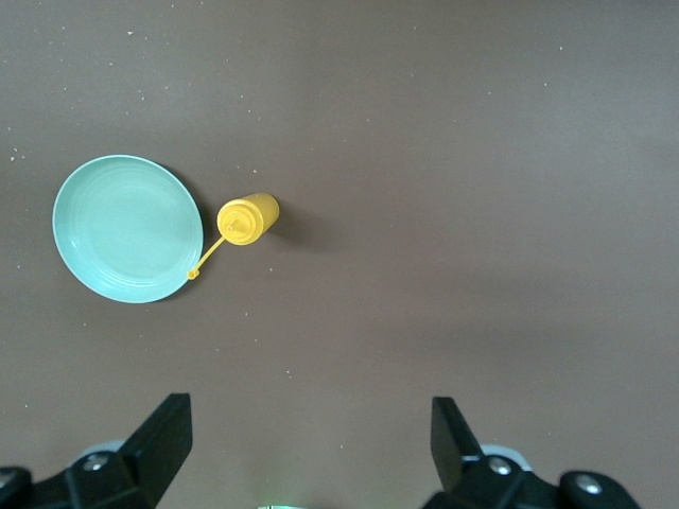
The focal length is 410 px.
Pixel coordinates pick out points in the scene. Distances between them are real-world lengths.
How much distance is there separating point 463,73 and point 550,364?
0.434 m

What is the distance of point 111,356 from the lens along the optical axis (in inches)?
23.83

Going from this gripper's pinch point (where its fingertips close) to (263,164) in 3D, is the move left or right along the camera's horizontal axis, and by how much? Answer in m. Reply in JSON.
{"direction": "left", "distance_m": 0.094}

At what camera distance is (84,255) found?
0.558 meters

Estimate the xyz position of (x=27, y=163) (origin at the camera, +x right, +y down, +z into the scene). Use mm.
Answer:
(-422, -124, 545)

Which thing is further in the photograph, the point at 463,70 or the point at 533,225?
the point at 533,225

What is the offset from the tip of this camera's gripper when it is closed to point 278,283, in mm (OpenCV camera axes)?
(-79, -21, 418)

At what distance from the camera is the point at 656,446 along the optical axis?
25.19 inches

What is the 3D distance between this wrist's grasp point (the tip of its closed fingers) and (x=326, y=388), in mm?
475

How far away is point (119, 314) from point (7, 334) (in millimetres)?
171

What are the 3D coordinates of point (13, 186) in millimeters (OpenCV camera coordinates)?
(-446, -95, 551)

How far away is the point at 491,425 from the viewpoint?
0.631 m

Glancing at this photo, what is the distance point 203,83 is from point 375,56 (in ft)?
0.730

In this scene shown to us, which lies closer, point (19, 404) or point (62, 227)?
point (62, 227)

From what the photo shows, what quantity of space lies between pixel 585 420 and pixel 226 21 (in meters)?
0.766

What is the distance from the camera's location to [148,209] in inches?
21.76

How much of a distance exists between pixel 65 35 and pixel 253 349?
477 mm

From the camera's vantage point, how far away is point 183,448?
143mm

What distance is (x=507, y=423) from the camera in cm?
63.1

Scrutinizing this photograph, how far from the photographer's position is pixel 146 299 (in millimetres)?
562

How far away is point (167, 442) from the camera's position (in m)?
0.129

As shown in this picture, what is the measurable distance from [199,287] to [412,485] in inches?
17.96

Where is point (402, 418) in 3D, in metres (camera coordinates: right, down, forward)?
(0.093, 0.249, 0.629)

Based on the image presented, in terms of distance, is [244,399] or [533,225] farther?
[244,399]

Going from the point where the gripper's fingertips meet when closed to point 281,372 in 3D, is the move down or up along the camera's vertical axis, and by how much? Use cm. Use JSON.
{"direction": "down", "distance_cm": 11.4}
